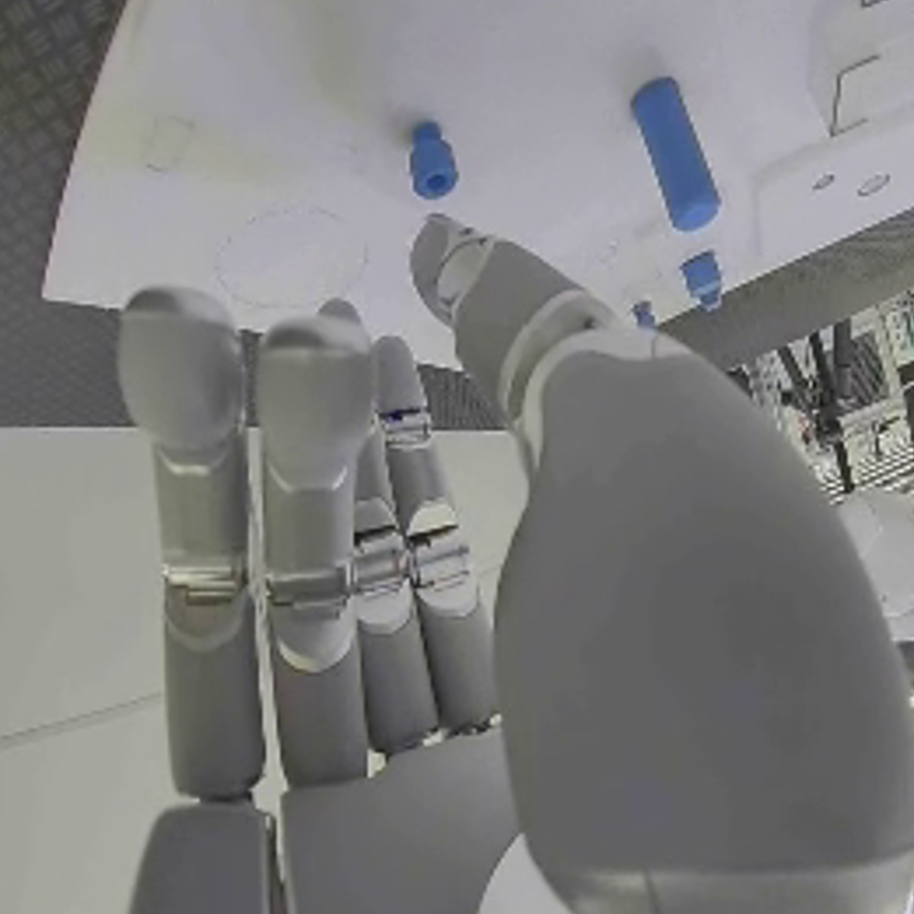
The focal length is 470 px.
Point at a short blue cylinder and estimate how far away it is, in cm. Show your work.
Pixel: (688, 187)
Opposite edges: (652, 85), (701, 227)
Apparent size = √((701 - 652)² + (227 - 85)²) = 150 px
Actual size ≈ 4.3 cm
Depth = focal length × actual size / apparent size = 470 × 4.3 / 150 = 13.5 cm
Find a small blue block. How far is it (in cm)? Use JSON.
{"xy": [432, 155], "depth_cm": 12.4}
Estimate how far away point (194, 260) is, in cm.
15.4
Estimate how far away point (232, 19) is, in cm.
8.4
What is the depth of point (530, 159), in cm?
16.7
